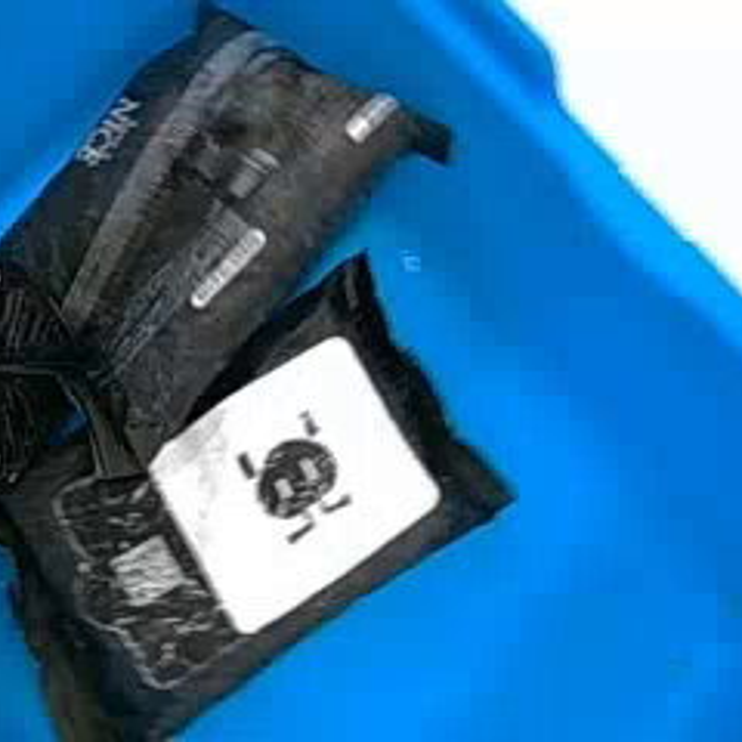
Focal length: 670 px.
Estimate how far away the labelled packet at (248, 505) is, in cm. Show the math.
Physical size ~ 13.6 cm
Edges: (34, 645), (430, 387)
Size in the image = sqrt((430 - 34)**2 + (645 - 387)**2) = 473 px
Distance from the camera = focal length * physical size / size in the image = 670 * 13.6 / 473 = 19.3 cm
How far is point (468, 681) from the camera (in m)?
0.21
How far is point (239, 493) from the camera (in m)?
0.19
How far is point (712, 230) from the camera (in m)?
0.25
